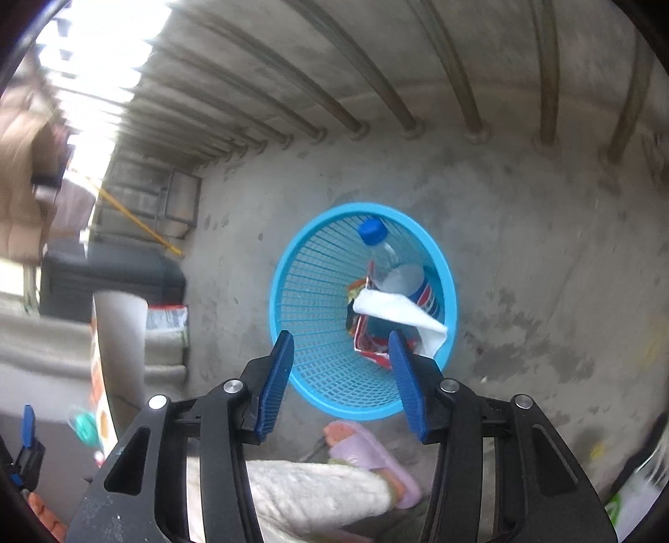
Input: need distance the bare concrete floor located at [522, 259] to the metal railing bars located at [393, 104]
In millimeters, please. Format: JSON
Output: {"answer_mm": 393}
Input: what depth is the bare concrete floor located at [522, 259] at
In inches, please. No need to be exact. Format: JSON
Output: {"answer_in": 14}
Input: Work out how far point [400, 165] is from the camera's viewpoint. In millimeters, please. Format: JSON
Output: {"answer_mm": 513}
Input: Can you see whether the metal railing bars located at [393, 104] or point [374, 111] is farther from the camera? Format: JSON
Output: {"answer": "point [374, 111]"}
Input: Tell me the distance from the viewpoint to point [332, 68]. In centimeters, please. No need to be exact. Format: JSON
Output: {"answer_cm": 49}
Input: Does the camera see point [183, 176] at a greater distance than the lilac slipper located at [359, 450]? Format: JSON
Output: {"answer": true}
